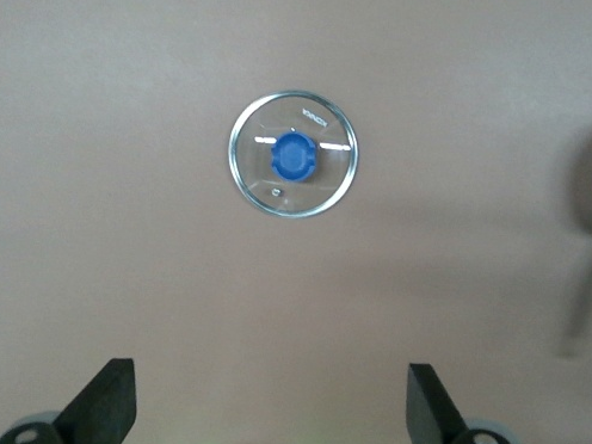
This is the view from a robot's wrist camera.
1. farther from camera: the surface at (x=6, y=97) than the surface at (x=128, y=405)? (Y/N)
Y
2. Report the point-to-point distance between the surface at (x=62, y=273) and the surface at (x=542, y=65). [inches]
About 28.4 inches
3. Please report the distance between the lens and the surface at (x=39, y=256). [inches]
About 25.8 inches
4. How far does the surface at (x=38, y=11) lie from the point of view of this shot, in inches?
About 23.3 inches
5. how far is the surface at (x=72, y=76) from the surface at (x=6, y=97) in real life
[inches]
About 3.7 inches
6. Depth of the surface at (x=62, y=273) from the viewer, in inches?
About 26.0 inches
